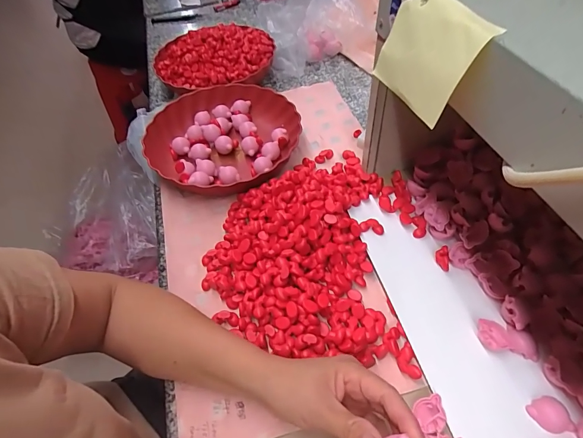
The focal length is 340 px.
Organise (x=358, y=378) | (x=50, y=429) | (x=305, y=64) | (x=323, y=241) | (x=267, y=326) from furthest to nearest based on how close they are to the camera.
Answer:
(x=305, y=64)
(x=323, y=241)
(x=267, y=326)
(x=358, y=378)
(x=50, y=429)

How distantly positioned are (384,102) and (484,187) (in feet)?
0.54

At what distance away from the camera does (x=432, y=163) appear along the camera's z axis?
453 mm

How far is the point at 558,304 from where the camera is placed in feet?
1.15

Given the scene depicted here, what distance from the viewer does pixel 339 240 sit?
16.84 inches

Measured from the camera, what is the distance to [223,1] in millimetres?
997

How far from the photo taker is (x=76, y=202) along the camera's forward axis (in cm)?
125.2

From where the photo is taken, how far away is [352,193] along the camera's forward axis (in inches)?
18.52

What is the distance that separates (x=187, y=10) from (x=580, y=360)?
1170 mm

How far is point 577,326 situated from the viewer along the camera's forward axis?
13.33 inches

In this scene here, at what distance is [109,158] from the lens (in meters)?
1.30

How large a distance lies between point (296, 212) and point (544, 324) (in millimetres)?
289

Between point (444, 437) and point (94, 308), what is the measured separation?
355mm

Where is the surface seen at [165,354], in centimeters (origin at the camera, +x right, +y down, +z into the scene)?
(-12.2, 13.1, 33.1)

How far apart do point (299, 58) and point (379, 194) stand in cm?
39.5

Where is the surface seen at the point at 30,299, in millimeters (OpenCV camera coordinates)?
(-201, 62, 263)

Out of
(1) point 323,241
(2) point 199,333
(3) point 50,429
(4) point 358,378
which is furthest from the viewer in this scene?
(1) point 323,241

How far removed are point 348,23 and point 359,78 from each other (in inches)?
4.28

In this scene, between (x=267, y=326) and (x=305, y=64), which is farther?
(x=305, y=64)

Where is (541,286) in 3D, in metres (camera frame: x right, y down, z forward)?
(0.263, 0.071, 0.359)

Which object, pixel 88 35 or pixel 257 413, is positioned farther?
pixel 88 35

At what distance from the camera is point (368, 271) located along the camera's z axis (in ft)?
1.38

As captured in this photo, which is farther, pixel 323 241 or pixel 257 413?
pixel 323 241
